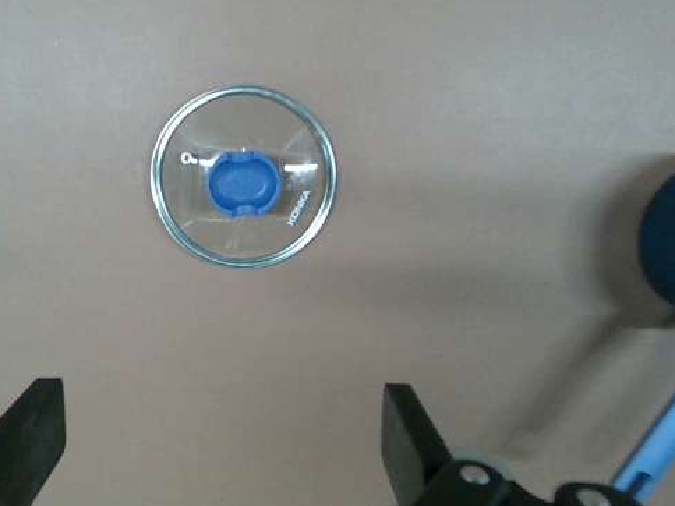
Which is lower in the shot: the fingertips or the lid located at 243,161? the fingertips
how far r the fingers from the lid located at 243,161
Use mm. ~311mm
